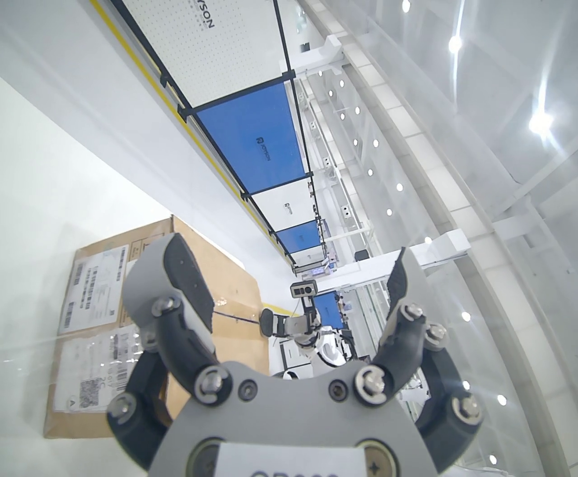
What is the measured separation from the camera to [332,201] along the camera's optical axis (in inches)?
268.42

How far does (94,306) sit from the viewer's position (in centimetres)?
24.8

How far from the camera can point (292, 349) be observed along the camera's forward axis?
3015 millimetres

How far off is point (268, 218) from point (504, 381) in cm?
624.2

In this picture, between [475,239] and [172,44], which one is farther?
[475,239]

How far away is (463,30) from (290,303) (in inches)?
232.33

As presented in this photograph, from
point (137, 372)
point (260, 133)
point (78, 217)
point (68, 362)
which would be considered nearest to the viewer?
point (137, 372)

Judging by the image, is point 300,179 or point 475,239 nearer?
point 300,179

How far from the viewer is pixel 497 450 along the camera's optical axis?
4.265m

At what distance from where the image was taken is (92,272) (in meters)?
0.272

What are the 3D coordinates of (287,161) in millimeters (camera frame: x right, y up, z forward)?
(-95, 1013, 2858)

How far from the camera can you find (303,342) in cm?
51.4

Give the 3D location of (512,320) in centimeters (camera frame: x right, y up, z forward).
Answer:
(426.1, -163.0, 392.2)

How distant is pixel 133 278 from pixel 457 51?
572.2 cm

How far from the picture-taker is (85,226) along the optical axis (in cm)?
32.2

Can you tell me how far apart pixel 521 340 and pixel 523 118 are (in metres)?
4.046

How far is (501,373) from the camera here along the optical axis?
4.425 metres

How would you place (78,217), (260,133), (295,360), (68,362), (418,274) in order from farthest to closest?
1. (295,360)
2. (260,133)
3. (78,217)
4. (68,362)
5. (418,274)

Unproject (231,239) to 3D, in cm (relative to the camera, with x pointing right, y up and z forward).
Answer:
(-73.5, -1.1, 249.4)

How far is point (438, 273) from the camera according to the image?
5.696 m

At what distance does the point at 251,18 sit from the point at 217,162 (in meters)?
1.477

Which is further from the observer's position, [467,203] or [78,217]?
[467,203]

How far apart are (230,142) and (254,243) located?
1.445 metres
